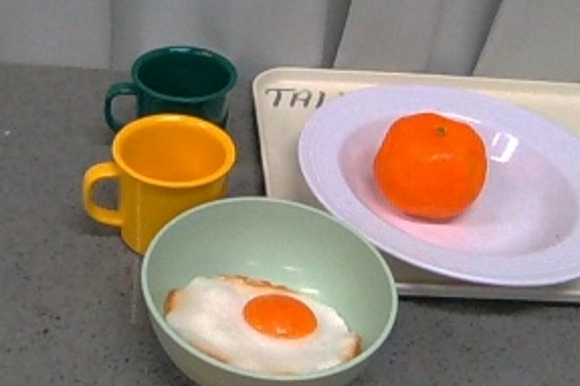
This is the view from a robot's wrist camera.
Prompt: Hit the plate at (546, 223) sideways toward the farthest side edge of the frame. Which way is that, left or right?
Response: left

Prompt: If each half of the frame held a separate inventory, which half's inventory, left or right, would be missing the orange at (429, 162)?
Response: left

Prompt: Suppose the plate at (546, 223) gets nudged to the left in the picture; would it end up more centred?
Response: yes

